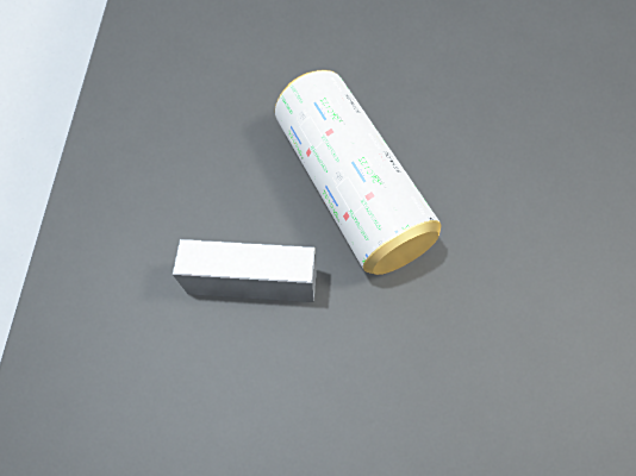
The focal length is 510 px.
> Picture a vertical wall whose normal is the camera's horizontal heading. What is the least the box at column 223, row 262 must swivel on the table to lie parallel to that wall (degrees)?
about 4°
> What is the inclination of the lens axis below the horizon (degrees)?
about 66°
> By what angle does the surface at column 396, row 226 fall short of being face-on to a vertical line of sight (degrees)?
about 11°
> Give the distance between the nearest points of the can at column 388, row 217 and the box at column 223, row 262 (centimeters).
about 2.1 centimeters
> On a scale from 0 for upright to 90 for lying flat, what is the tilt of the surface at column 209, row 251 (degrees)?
about 90°
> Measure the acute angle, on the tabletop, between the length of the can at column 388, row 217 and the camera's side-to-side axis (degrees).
about 63°
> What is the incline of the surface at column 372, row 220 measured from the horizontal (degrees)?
about 32°
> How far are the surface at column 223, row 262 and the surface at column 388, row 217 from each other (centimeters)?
about 9.7 centimeters
